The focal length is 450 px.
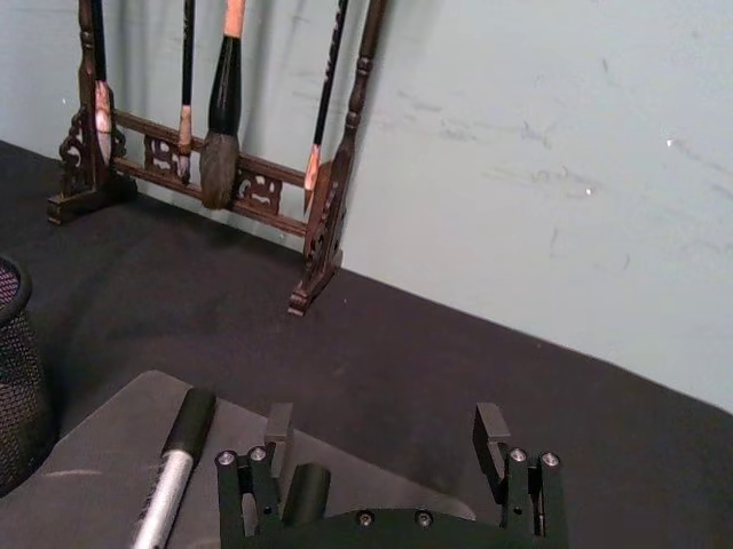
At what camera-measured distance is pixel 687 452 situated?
1.129ft

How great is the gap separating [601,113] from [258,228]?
0.336m

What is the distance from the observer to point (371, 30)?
0.312 metres

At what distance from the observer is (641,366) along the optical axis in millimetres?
410

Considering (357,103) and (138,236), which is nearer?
(357,103)

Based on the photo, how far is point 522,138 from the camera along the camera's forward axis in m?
0.362

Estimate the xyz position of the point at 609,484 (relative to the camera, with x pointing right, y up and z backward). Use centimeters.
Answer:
(16.6, -14.2, -30.1)

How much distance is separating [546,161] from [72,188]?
0.430 m

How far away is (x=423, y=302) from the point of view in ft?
1.459

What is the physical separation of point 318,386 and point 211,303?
0.122m

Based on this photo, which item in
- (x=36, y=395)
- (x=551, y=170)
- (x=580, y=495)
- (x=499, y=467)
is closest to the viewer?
(x=499, y=467)

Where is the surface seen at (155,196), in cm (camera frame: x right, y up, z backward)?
(-23.7, 8.9, -50.9)

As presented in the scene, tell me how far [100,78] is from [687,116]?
0.466 meters

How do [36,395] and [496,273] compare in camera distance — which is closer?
[36,395]

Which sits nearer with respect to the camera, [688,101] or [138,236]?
[688,101]

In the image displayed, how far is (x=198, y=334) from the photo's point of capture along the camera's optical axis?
1.114ft

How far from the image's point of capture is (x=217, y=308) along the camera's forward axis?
370mm

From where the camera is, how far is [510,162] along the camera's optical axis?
14.69 inches

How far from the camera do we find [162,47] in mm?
434

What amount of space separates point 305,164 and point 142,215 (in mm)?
184

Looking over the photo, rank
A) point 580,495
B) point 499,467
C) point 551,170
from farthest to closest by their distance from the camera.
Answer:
point 551,170 > point 580,495 > point 499,467

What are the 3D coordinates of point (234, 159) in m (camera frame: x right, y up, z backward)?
(-0.107, 0.096, -0.373)

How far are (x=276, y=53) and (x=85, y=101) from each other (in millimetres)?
179
